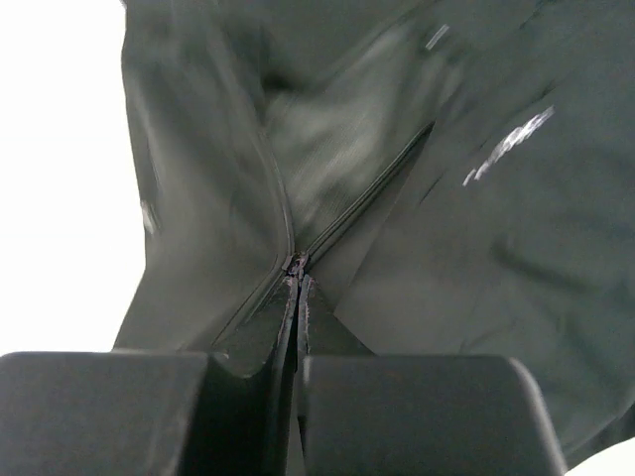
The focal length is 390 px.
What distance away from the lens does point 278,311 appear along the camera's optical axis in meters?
0.106

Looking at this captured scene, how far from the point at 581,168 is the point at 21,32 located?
49.5cm

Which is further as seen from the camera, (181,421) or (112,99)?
(112,99)

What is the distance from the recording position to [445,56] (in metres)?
0.319

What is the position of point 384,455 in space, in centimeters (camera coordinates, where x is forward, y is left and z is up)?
(3.0, -0.5, -1.6)

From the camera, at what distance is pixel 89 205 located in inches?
13.46

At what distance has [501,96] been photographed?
1.039 feet

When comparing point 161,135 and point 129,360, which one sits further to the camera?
point 161,135

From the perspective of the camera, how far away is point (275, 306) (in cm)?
11.0

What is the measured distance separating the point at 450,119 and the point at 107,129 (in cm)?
29.7

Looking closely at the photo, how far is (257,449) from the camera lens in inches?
2.47

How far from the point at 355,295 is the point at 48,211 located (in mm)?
283

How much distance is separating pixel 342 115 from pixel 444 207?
0.110 m

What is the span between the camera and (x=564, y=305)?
0.309 m

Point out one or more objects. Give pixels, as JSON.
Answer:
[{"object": "zipper slider", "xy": [298, 264]}]

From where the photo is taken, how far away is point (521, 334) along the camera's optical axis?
0.306 metres

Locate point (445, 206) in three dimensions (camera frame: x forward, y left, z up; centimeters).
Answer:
(30.9, -10.2, 3.0)
